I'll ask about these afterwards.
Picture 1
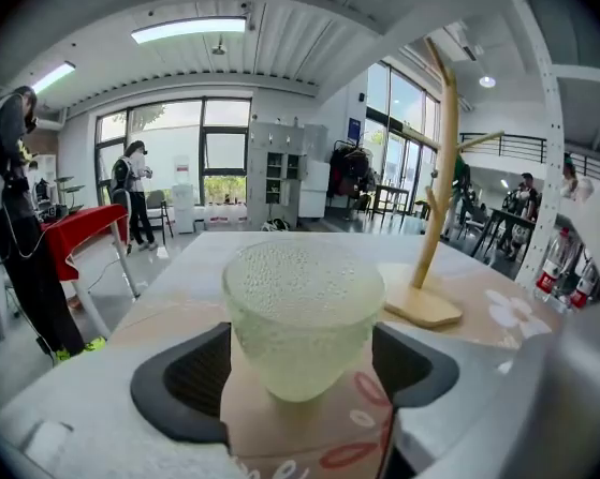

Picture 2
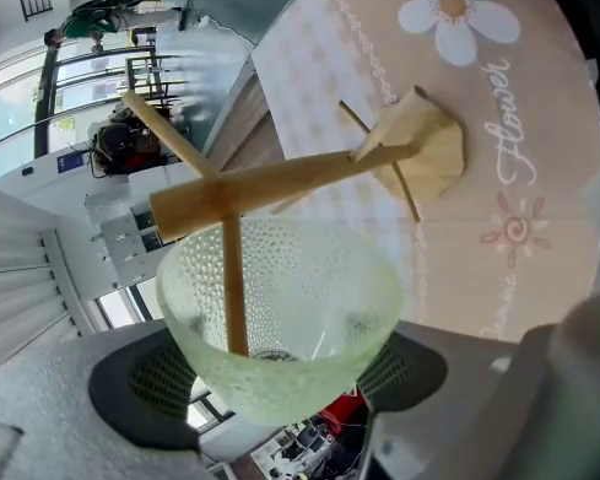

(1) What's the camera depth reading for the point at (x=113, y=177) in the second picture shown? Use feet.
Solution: 6.3
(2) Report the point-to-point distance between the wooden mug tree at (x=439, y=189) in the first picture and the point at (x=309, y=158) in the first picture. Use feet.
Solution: 9.4
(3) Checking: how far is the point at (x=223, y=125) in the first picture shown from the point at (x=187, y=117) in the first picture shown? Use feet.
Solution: 2.5
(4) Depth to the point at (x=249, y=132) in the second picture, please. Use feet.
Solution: 4.7
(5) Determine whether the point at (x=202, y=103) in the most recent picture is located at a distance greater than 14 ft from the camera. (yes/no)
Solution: no
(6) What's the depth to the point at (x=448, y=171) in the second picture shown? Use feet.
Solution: 0.7
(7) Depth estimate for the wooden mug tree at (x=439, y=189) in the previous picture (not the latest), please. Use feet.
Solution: 0.6
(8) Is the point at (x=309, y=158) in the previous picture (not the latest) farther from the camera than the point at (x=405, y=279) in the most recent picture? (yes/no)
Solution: yes
